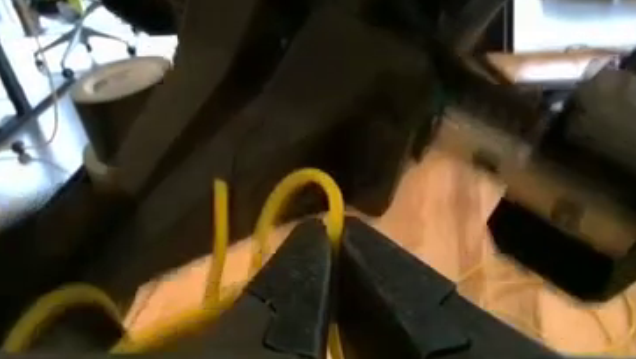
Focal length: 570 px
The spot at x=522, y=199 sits 14.8 cm from the camera.
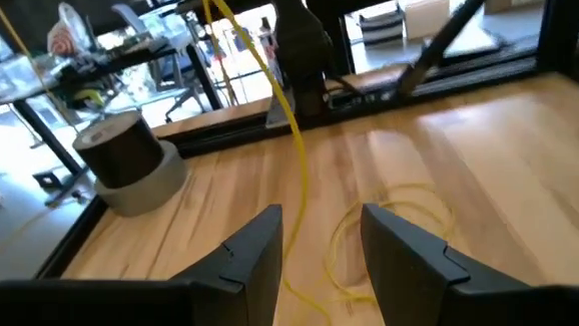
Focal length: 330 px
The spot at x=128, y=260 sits 42.8 cm from the camera.
